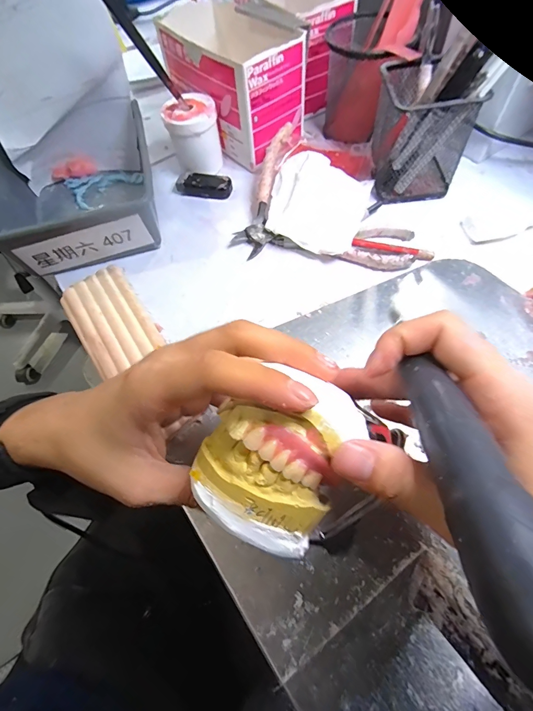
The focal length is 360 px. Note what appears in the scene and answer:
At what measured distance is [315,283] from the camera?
0.34 metres

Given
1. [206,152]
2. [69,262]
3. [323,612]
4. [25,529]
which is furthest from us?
[25,529]

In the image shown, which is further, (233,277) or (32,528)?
(32,528)

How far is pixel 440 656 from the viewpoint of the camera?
0.14 m

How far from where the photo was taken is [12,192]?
0.38 m

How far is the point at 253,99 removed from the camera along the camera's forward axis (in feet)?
1.16

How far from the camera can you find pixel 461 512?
4.53 inches

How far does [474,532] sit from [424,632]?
64 mm

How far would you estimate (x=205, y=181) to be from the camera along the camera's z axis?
15.52 inches

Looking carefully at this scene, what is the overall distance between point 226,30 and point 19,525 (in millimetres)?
1314

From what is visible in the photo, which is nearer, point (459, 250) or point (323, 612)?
point (323, 612)

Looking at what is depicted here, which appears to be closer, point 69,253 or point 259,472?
point 259,472

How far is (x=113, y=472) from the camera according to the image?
0.595ft

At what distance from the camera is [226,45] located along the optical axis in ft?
1.41

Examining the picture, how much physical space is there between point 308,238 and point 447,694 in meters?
0.32

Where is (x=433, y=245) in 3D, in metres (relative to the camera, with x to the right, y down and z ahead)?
(0.160, -0.105, 0.347)

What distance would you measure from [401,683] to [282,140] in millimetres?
421

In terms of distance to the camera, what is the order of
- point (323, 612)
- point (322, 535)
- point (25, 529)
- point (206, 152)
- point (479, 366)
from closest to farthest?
point (479, 366), point (322, 535), point (323, 612), point (206, 152), point (25, 529)

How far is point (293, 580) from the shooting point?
22.6 centimetres

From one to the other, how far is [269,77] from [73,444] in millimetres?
368

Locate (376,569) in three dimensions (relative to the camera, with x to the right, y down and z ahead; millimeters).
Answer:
(69, 134, 226)

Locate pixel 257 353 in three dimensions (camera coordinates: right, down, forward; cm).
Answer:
(-0.4, -0.1, 17.2)
